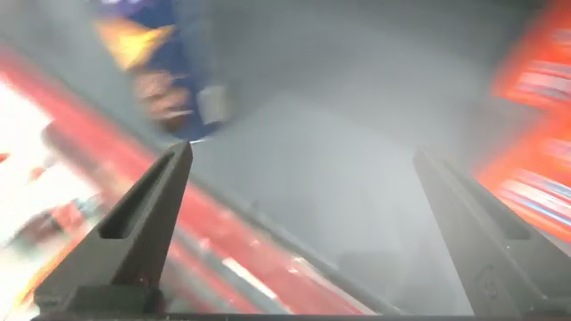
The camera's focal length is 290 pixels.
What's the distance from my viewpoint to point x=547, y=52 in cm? ~24.7 cm
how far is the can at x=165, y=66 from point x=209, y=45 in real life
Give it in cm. ~17.4 cm
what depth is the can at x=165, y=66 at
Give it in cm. ~18.4 cm
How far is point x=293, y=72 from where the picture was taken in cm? ~32.4 cm
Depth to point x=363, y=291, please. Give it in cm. ~18.9 cm
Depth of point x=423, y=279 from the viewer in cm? ~19.5 cm
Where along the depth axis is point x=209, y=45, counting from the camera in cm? ~34.1 cm
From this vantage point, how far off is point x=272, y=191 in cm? ~22.9 cm
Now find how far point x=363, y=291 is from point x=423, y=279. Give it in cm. ~4.2 cm
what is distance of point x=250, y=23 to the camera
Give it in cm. ~37.4 cm
